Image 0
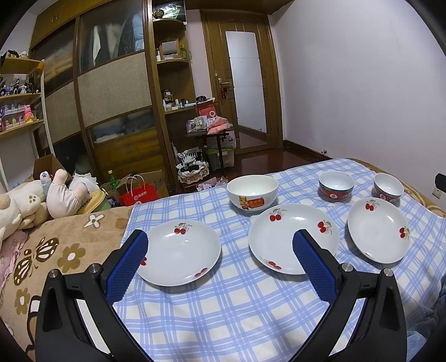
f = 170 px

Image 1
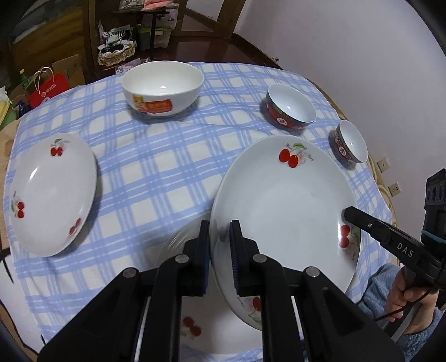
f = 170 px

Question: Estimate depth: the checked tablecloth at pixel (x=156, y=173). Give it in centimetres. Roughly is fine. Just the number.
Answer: 22

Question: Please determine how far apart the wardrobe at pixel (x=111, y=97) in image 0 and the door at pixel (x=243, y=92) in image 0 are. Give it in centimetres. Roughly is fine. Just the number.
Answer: 151

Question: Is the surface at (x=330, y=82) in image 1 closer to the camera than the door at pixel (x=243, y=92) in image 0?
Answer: yes

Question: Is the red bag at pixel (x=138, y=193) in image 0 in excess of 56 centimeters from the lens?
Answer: yes

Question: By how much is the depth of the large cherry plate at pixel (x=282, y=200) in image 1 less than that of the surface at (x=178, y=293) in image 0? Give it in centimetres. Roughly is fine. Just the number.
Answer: 8

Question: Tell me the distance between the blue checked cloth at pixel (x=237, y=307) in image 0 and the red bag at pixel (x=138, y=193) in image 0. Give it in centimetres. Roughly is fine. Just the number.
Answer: 92

